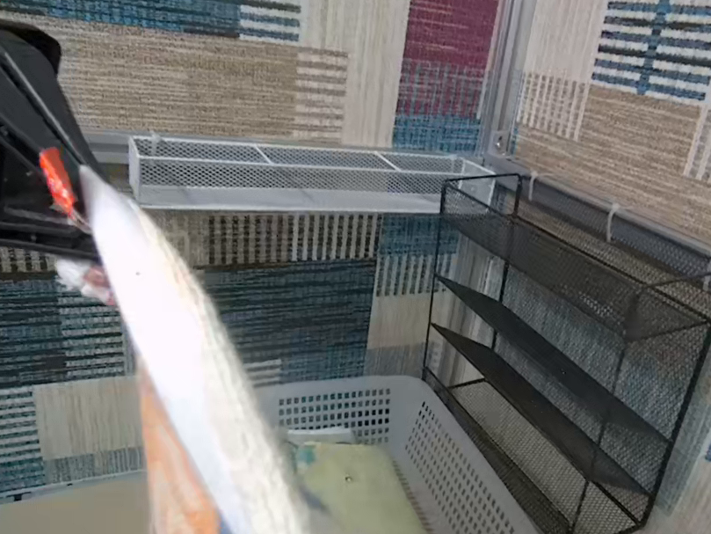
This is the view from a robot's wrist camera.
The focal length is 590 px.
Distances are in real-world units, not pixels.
- range the spot at pixel column 464, row 169 to the spot at pixel column 592, row 184: 177 millimeters
- the spot at pixel column 460, row 0 depth (from camera): 814 millimeters
- dist the spot at pixel column 158, row 97 to the spot at pixel column 372, row 100: 264 millimeters
- the spot at pixel column 372, row 100 depth (from camera): 809 millimeters
- distance from camera to the spot at pixel column 592, row 184: 731 millimeters
